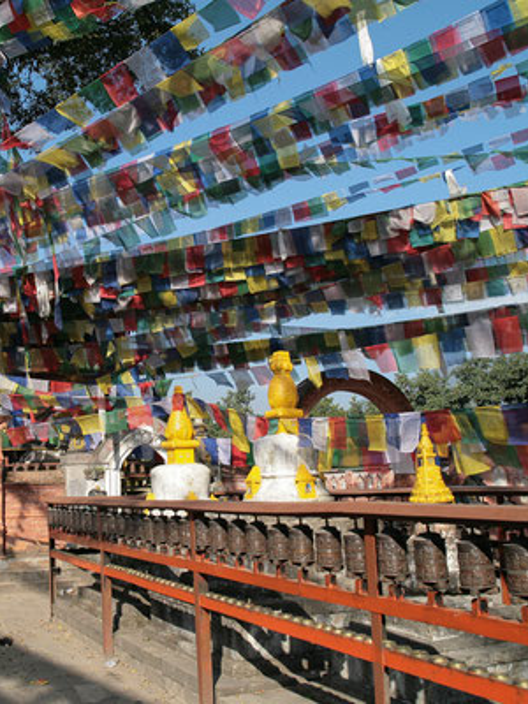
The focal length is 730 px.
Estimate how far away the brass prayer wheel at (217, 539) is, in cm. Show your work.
Opposite edges: (217, 518), (219, 557)
True span: about 24.1 cm
Span in the image = sqrt((219 - 217)^2 + (557 - 518)^2) = 39 px
Depth = focal length * true span / span in the image = 730 * 24.1 / 39 = 451.1 cm
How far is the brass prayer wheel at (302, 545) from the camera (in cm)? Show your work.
Opposite edges: (299, 524), (303, 567)
True span: about 22.0 cm
Span in the image = sqrt((303 - 299)^2 + (567 - 524)^2) = 43 px
Depth = focal length * true span / span in the image = 730 * 22.0 / 43 = 373.5 cm
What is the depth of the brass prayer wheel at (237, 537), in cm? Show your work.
Opposite edges: (236, 518), (237, 557)
True span: about 23.3 cm
Span in the image = sqrt((237 - 236)^2 + (557 - 518)^2) = 39 px
Depth = focal length * true span / span in the image = 730 * 23.3 / 39 = 436.1 cm
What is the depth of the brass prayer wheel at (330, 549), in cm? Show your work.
Opposite edges: (326, 526), (329, 572)
True span: about 22.5 cm
Span in the image = sqrt((329 - 326)^2 + (572 - 526)^2) = 46 px
Depth = focal length * true span / span in the image = 730 * 22.5 / 46 = 357.1 cm
